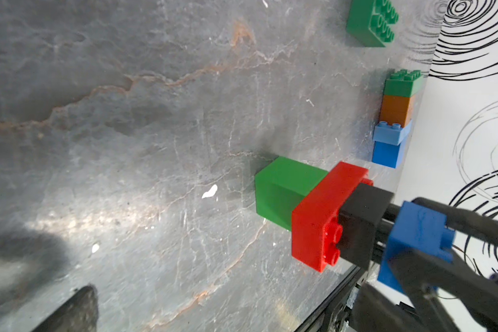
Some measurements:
For alignment with the long green brick @ column 405, row 81, what lateral step should the arm take? [inches] A rough figure will do. Leave out the unit. Count left as positive.

-9

How much does the wrist need to advance for the fingertips to be even with the long green brick @ column 405, row 81? [inches] A rough figure will do. Leave out the unit.

11

